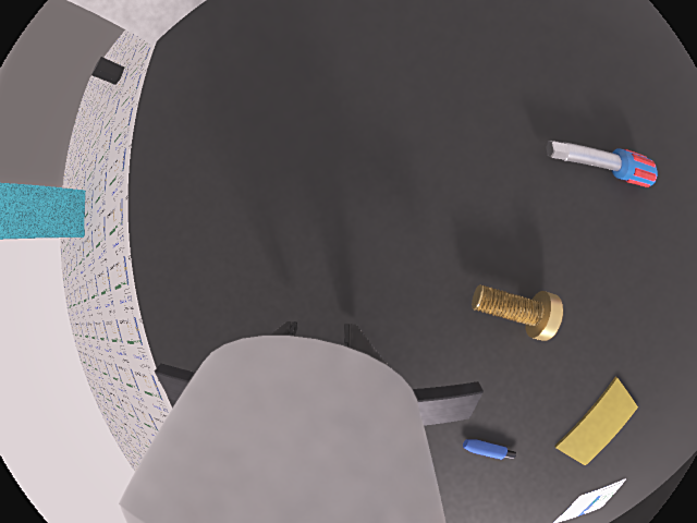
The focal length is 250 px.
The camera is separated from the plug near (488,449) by 10 centimetres.
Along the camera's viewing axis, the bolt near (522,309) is 9 centimetres out.
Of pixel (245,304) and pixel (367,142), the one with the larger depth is pixel (245,304).
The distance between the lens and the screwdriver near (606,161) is 7 centimetres.
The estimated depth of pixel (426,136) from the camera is 11 centimetres.
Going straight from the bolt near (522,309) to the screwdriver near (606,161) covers 10 centimetres.
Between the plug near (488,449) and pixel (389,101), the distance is 21 centimetres.
